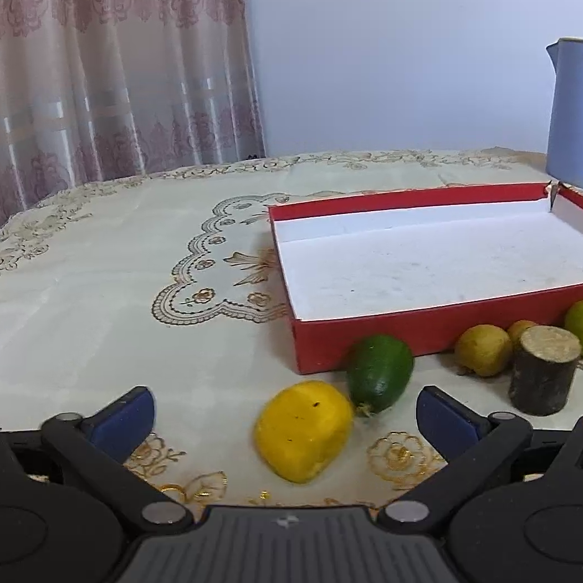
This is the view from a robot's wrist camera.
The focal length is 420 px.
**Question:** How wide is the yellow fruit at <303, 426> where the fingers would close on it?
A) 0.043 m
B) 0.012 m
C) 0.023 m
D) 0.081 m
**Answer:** A)

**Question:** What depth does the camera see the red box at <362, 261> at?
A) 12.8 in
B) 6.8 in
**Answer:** A)

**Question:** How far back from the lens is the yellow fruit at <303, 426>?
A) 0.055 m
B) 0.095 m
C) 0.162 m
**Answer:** C)

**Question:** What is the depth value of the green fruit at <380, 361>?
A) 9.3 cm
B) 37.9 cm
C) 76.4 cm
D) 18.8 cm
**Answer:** D)

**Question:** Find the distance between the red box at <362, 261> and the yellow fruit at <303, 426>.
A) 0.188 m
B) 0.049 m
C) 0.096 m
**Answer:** A)

